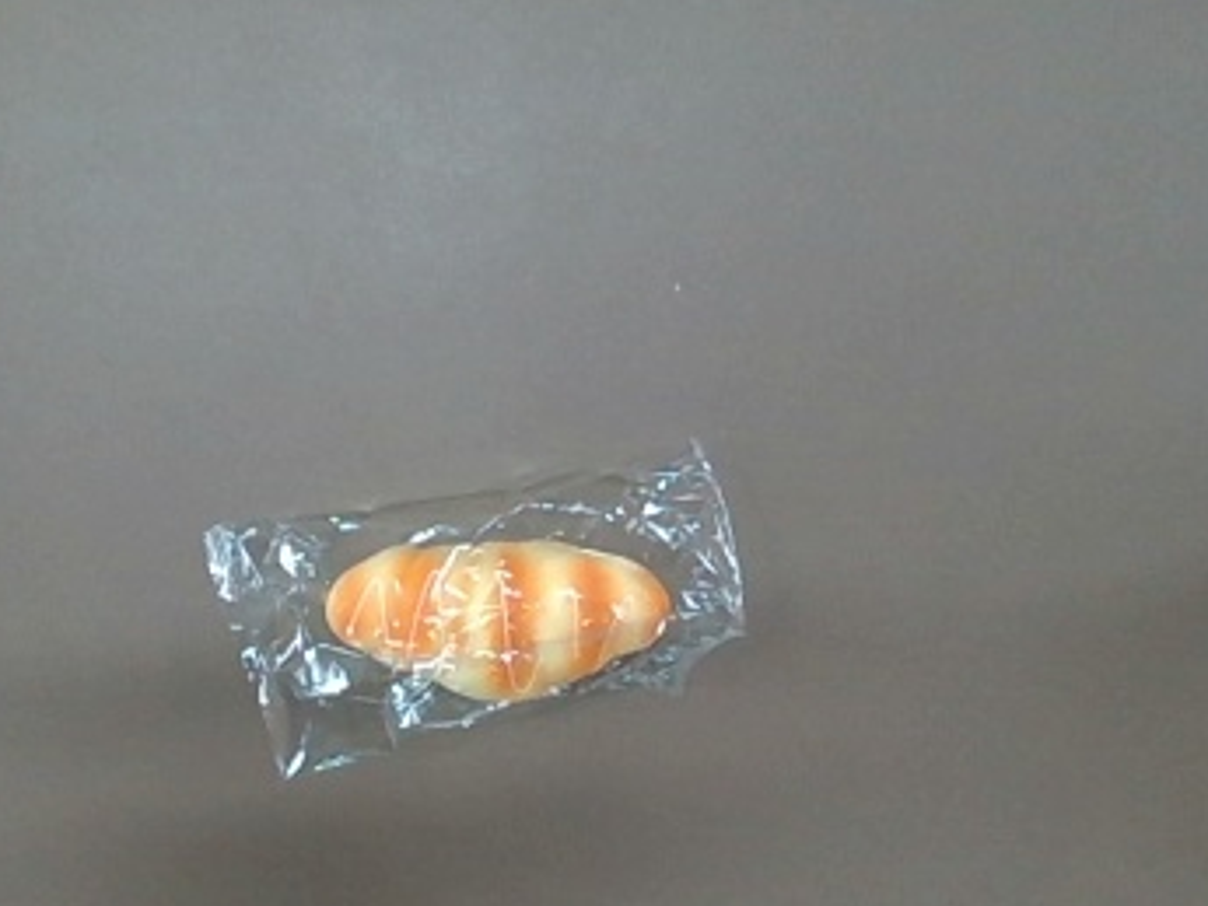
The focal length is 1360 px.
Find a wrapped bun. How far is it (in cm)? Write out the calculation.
Position in the image: (495, 617)
Endpoints: (327, 622), (670, 622)
Size in pixels = 670 - 327 = 343 px
Actual size ≈ 13.1 cm
Distance = focal length · actual size / size in pixels = 1360 · 13.1 / 343 = 51.9 cm
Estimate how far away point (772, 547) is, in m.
0.537
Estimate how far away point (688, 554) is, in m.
0.529
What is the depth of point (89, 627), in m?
0.534
